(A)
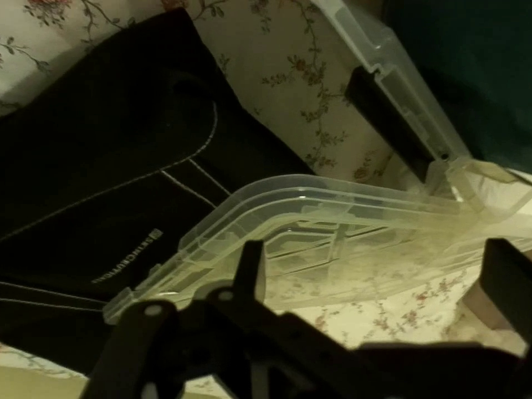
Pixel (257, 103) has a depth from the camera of 493 mm.
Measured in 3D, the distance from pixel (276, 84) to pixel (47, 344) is 407 mm.
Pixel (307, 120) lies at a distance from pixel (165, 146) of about 263 mm.
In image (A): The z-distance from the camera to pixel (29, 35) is 383 mm.
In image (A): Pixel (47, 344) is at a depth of 499 mm.
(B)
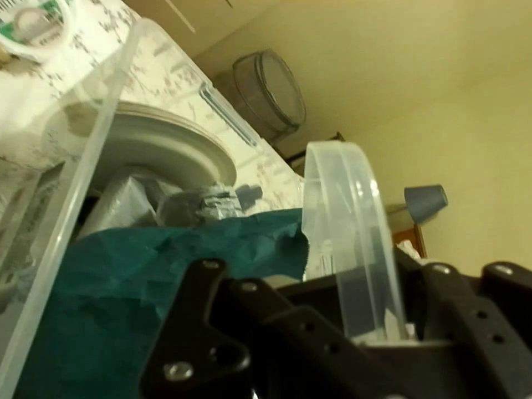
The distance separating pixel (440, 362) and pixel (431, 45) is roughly 2278 mm.
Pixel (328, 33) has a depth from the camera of 2047 mm.
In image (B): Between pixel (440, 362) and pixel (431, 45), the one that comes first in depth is pixel (440, 362).
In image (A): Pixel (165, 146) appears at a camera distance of 307 mm.
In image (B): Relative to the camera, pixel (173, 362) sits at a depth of 87 mm.
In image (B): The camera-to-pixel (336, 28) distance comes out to 2020 mm.
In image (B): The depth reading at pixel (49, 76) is 664 mm.
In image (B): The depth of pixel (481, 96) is 2120 mm.
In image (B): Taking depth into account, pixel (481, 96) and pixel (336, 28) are 875 mm apart.
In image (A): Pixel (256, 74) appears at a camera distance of 474 mm.
